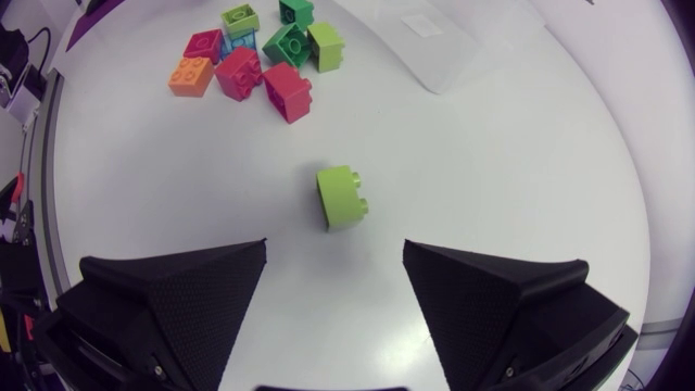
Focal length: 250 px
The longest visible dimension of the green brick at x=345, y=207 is 1.3 inches.
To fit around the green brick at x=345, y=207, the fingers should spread 0.8 inches.
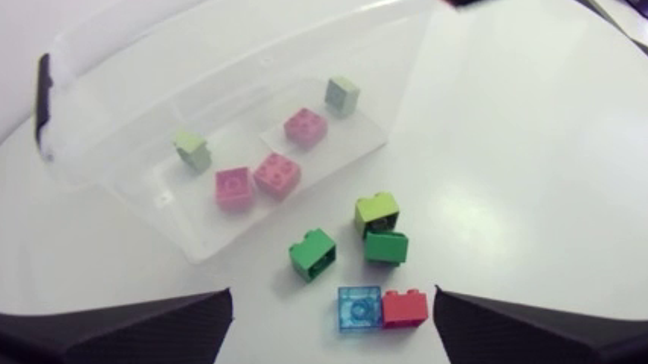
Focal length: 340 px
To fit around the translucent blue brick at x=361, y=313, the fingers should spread 1.2 inches.
